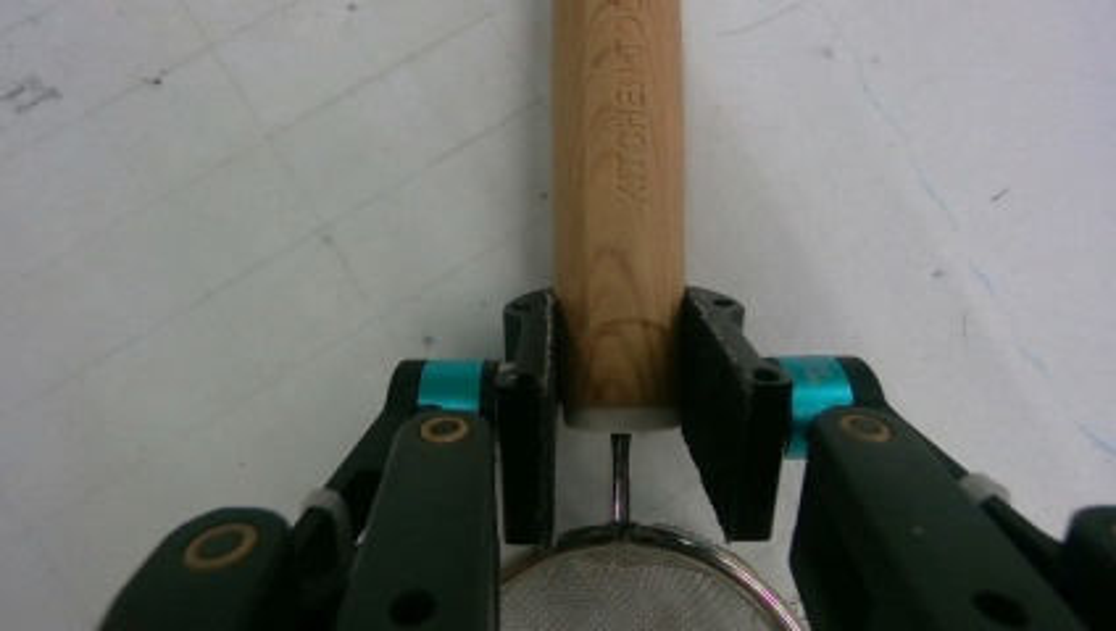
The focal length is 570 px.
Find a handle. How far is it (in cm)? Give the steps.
Location: (617, 35)
Opposite edges: (556, 216), (680, 216)
Size in pixels = 680 − 556 = 124 px
Physical size ≈ 1.9 cm
Distance = focal length × physical size / size in pixels = 570 × 1.9 / 124 = 8.7 cm
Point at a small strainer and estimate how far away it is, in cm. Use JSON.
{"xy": [625, 574], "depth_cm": 8.7}
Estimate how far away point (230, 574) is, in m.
0.05
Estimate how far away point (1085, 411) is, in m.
0.12
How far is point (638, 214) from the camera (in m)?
0.08
